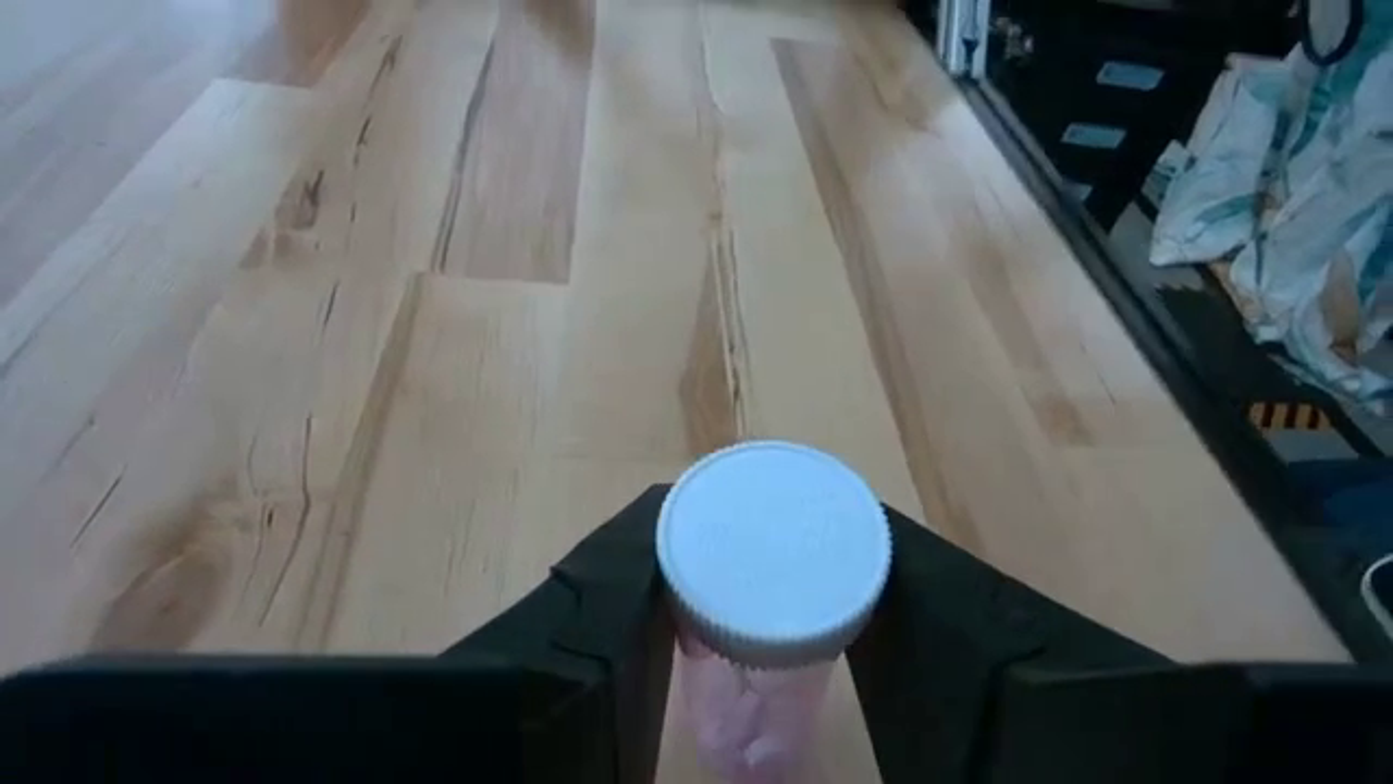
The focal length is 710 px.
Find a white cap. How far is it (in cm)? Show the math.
Pixel: (771, 521)
Opposite edges: (658, 555), (891, 555)
Size in pixels = 891 - 658 = 233 px
Actual size ≈ 2.6 cm
Distance from the camera = focal length × actual size / size in pixels = 710 × 2.6 / 233 = 7.9 cm
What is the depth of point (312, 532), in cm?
14.3
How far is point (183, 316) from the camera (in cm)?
17.6
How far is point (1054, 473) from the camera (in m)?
0.19
